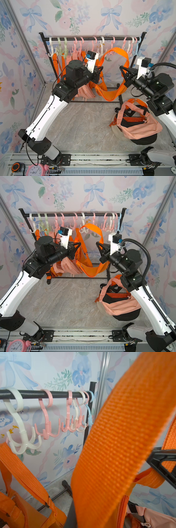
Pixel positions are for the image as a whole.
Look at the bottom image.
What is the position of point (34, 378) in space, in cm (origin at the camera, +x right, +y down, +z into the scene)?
(-22.3, -24.0, 39.8)

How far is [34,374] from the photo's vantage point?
1.288ft

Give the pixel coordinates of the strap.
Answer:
(116, 443)

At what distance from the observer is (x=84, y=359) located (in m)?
0.543

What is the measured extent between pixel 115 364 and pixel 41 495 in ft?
2.426

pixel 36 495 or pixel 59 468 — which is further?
pixel 59 468

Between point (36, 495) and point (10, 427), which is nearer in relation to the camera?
point (36, 495)

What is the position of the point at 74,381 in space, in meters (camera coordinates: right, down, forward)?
(-0.079, -0.302, 0.546)

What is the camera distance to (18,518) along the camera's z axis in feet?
0.943

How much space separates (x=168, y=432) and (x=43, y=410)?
25.2 centimetres

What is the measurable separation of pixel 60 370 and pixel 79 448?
525 mm

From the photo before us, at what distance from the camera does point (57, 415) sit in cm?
54.2

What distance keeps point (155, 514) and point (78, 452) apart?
571 mm

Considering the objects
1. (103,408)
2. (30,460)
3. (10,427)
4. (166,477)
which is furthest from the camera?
(30,460)

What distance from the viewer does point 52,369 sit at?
43.8cm

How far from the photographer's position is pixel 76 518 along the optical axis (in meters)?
0.062

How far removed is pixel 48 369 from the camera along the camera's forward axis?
42.4cm

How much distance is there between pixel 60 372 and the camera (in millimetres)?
468
